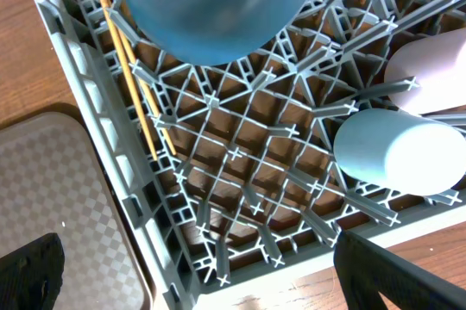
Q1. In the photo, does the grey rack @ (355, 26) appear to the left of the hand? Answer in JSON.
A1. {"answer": false}

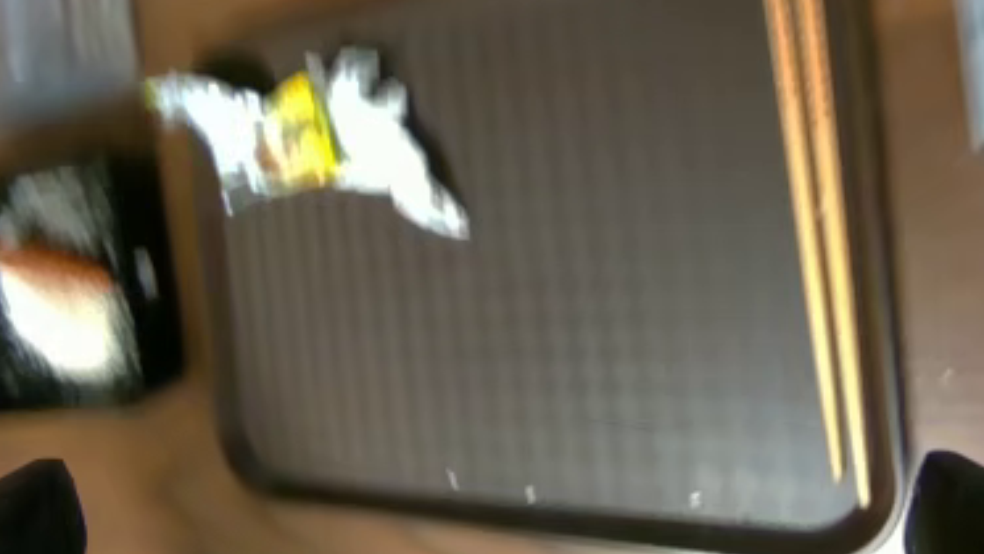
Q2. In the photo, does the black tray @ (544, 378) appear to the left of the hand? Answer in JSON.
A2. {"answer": false}

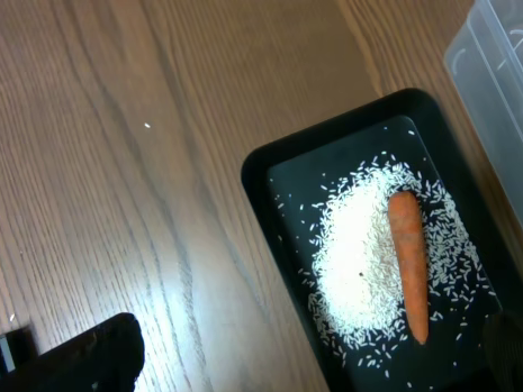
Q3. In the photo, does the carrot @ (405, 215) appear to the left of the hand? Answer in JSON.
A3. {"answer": false}

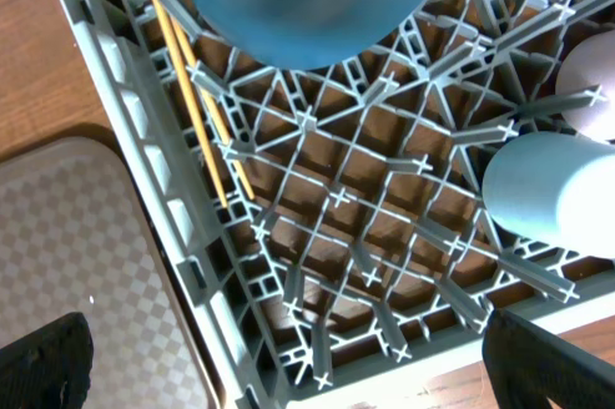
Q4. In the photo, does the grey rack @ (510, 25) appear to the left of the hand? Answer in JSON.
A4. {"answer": false}

